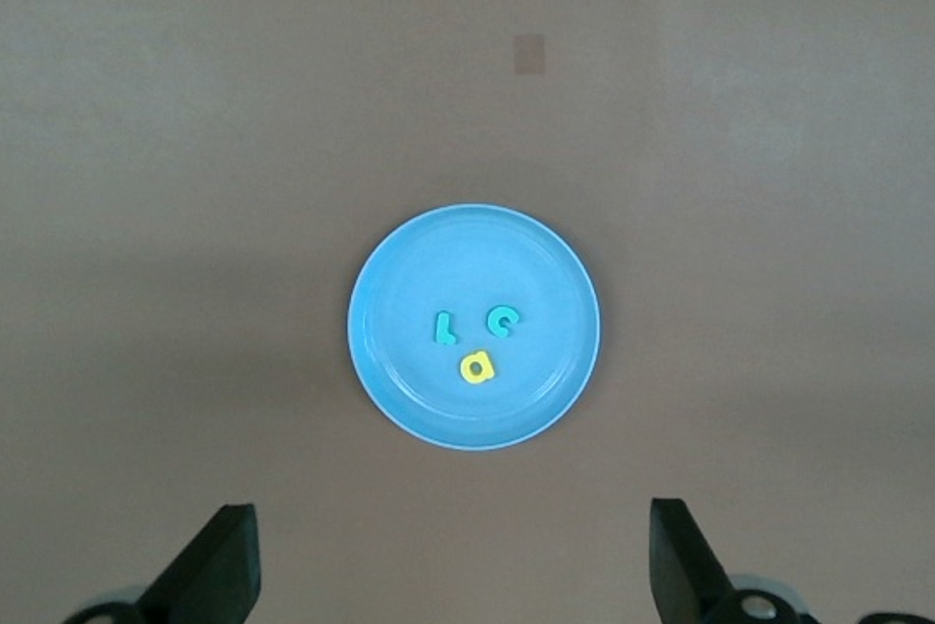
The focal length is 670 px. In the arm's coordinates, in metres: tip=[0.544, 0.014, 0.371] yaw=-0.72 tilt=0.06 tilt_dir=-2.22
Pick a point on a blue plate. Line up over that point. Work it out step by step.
Blue plate: at (473, 326)
Going straight down, the gripper lands at: (485, 273)
Offset right in the image ≈ -0.011 m
Offset up in the image ≈ -0.044 m
Image right, in the arm's axes = (cos(yaw), sin(yaw)) = (cos(-0.72), sin(-0.72)) = (0.752, -0.659)
Image up, in the arm's axes = (-sin(yaw), cos(yaw)) = (0.659, 0.752)
Move = offset right × image right + offset up × image up = -0.011 × (0.752, -0.659) + (-0.044) × (0.659, 0.752) = (-0.037, -0.026) m
Target = tip + move = (0.544, 0.014) + (-0.037, -0.026) = (0.507, -0.012) m
Distance to move = √((-0.037)² + (-0.026)²) = 0.045 m
Lined up already (within 0.02 m)? 0.045 ≥ 0.02, so no
